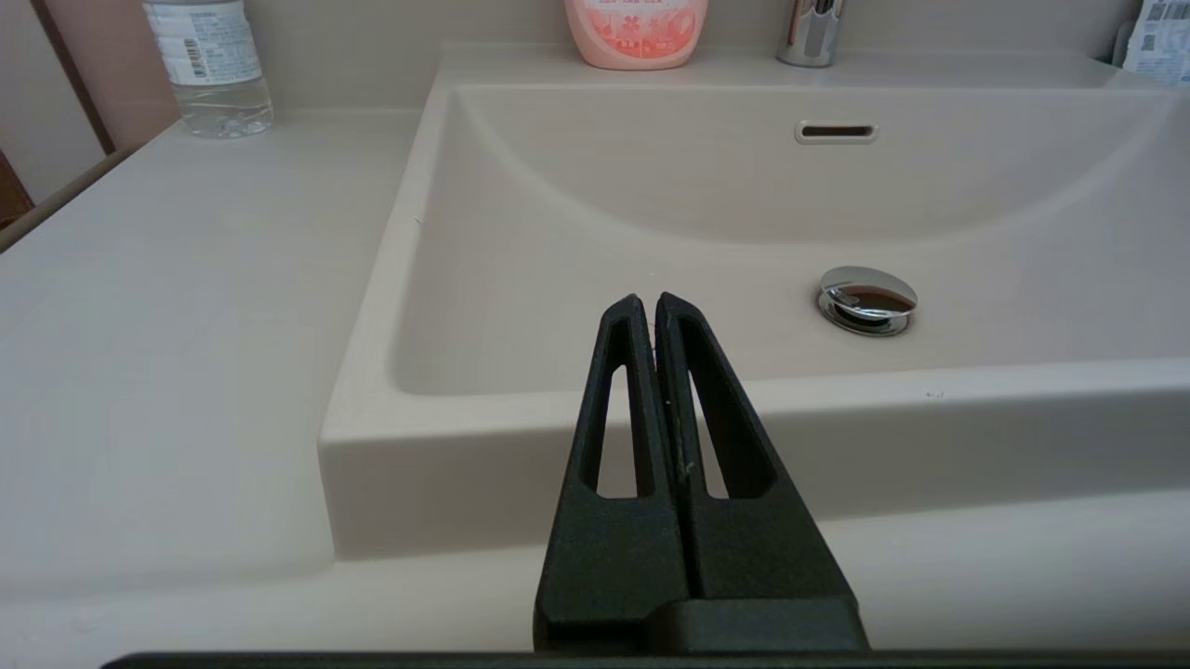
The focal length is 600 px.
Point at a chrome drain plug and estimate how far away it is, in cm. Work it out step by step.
Location: (867, 299)
Edges: (818, 285), (912, 317)
Apparent span = sqrt((912 - 818)^2 + (317 - 285)^2) = 99 px
Physical span: about 6.5 cm
Depth = focal length * physical span / apparent span = 600 * 6.5 / 99 = 39.4 cm
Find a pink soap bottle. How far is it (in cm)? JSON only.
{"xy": [637, 34], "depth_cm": 44.6}
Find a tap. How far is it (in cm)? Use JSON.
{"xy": [812, 32], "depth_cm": 47.9}
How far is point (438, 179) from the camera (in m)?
0.281
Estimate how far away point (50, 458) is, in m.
0.224
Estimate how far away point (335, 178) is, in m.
0.410
